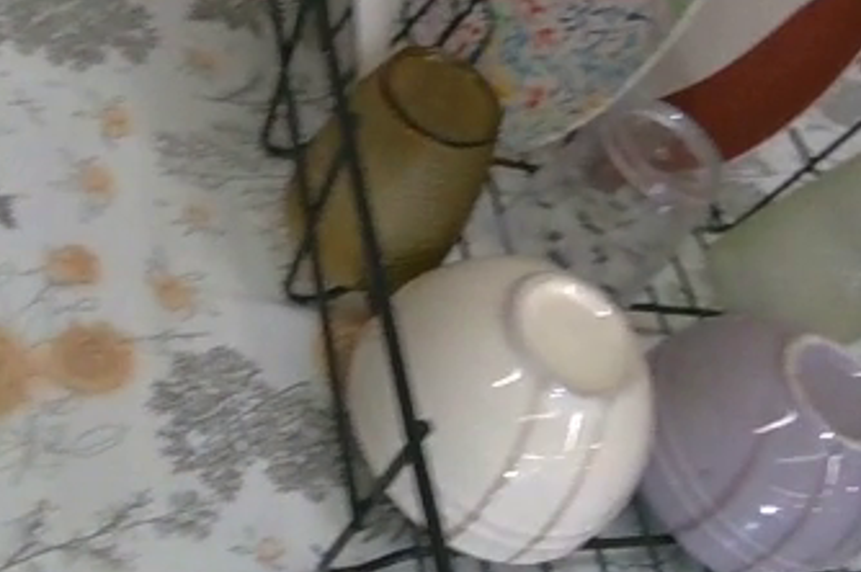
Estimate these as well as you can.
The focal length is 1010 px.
Question: Which way along the image's horizontal axis does the amber-brown cup at (426, 112) need to go to meet the lilac bowl at (769, 477)? Reply with left or right.
Answer: Right.

Question: The lilac bowl at (769, 477) won't move. To reach it, does the amber-brown cup at (426, 112) go up or down in the image?
Answer: Down.

